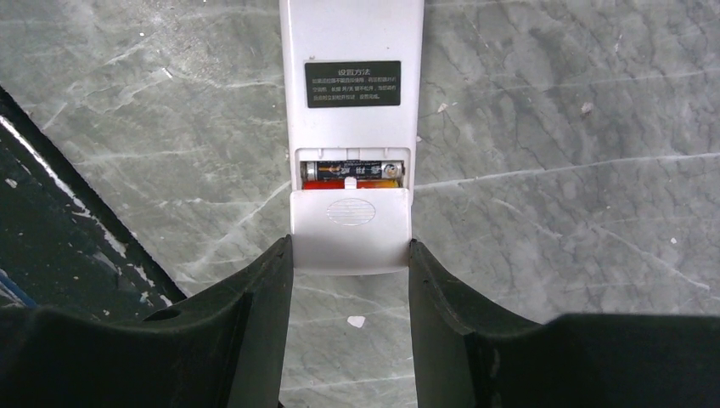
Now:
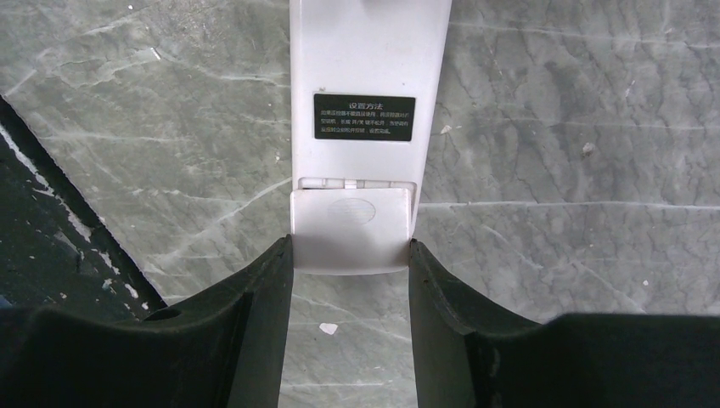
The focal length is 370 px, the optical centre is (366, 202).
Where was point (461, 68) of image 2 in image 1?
[448, 46]
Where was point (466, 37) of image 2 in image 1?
[448, 16]
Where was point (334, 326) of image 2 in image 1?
[362, 319]
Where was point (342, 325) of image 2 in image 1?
[369, 316]
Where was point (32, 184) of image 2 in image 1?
[71, 207]
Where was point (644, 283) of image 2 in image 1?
[672, 241]
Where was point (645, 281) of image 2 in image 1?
[673, 239]
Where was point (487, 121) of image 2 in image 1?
[481, 95]
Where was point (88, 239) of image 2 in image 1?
[124, 255]
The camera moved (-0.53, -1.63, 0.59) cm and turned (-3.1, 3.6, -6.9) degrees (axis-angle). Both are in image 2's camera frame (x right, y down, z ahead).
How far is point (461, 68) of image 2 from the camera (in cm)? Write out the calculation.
In image 1: (448, 46)
Lens distortion: small
With the camera's turn undone = (448, 46) rotated by (3.1, -3.6, 6.9) degrees = (445, 34)
Disparity in y = 34 - 68 = -34 px
Pixels from centre = 34 - 202 = -168 px
Depth = (focal length * move down - pixels from centre * move ahead) / disparity = (370 * (-1.63) - (-168) * 0.59) / (-34) = (-603.1 - (-99.12)) / (-34) = -503.98 / (-34) = 14.8 cm
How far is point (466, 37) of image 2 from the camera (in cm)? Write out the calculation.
In image 1: (448, 16)
Lens distortion: small
With the camera's turn undone = (448, 16) rotated by (3.1, -3.6, 6.9) degrees = (449, 3)
Disparity in y = 3 - 37 = -34 px
Pixels from centre = 3 - 202 = -199 px
Depth = (focal length * move down - pixels from centre * move ahead) / disparity = (370 * (-1.63) - (-199) * 0.59) / (-34) = (-603.1 - (-117.41)) / (-34) = -485.69 / (-34) = 14.3 cm
